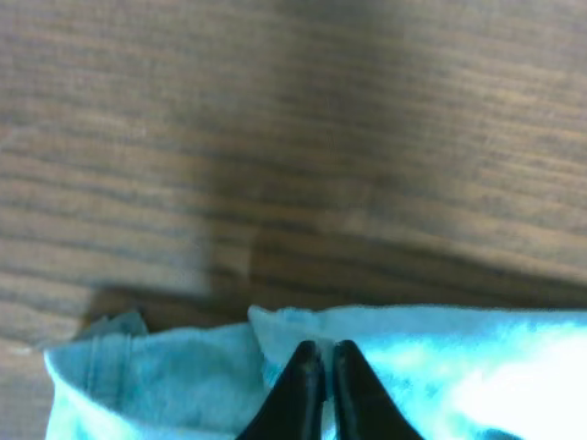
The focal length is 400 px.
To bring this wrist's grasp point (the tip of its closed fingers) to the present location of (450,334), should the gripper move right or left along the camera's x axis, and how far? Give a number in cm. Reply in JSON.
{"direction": "right", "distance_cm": 4.9}

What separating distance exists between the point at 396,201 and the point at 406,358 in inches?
2.29

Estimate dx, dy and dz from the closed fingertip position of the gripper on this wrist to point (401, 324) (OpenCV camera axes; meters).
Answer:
(0.032, 0.004, 0.045)

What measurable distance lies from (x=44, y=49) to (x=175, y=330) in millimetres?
110

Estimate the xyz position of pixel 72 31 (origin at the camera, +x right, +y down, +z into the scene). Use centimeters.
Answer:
(-7.8, -6.7, 14.7)

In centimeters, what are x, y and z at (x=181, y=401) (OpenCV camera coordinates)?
(-3.8, 6.3, 14.0)

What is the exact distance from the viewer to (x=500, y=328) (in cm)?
13.9

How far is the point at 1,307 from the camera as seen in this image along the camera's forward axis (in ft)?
0.475

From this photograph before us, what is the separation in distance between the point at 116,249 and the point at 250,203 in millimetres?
50

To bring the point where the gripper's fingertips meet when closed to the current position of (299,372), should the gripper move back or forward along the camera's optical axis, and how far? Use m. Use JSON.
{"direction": "back", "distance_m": 0.020}

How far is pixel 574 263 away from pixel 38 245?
0.204 metres

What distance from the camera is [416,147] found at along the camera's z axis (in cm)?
15.1

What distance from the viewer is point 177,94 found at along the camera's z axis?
0.148 metres

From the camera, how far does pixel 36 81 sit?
0.146 metres

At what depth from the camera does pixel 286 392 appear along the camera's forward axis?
0.068m

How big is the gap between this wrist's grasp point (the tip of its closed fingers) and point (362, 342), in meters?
0.047

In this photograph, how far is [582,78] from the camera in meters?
0.154

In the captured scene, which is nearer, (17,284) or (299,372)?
(299,372)

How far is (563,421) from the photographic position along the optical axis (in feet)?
0.484

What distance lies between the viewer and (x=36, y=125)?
0.480ft

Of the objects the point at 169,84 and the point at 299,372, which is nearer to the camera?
the point at 299,372

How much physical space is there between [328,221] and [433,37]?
0.276 ft

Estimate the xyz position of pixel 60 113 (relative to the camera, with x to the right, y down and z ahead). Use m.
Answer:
(-0.082, -0.038, 0.147)

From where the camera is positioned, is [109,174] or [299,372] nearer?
[299,372]
